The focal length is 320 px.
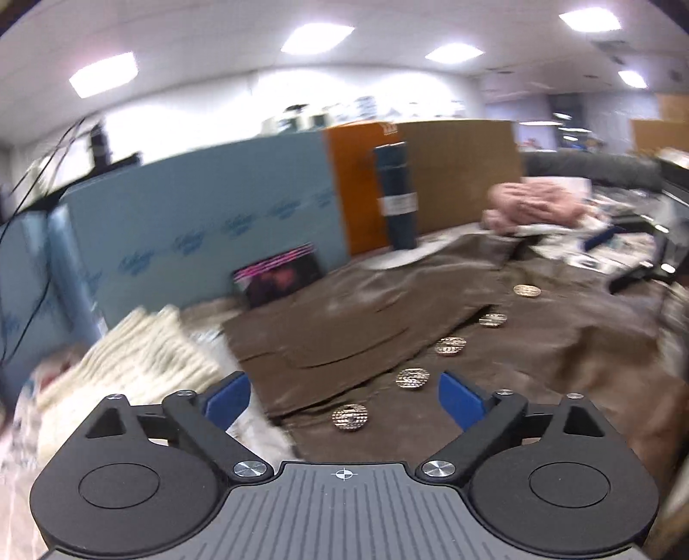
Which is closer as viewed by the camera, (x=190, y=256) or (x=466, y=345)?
(x=466, y=345)

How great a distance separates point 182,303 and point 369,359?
0.304 m

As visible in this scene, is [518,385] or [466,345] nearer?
[518,385]

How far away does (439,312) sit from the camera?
32.6 cm

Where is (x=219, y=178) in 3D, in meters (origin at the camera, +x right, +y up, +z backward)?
(-0.190, 0.180, -0.436)

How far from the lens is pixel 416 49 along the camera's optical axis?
11.156 feet

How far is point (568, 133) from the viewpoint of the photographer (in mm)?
4584

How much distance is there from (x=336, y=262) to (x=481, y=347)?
390mm

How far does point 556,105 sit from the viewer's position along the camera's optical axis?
4.551m

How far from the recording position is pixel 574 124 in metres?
4.480

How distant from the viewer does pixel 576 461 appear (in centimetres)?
5.1

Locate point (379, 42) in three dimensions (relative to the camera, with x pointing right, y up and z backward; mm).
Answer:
(423, 3225, -3110)

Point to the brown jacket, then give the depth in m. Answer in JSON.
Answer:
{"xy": [495, 345], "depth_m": 0.254}

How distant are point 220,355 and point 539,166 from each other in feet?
7.318

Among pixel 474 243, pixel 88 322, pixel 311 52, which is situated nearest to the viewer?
pixel 88 322

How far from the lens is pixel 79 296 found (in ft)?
1.107

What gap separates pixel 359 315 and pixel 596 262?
0.367 metres

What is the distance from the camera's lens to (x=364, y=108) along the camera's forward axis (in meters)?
4.045
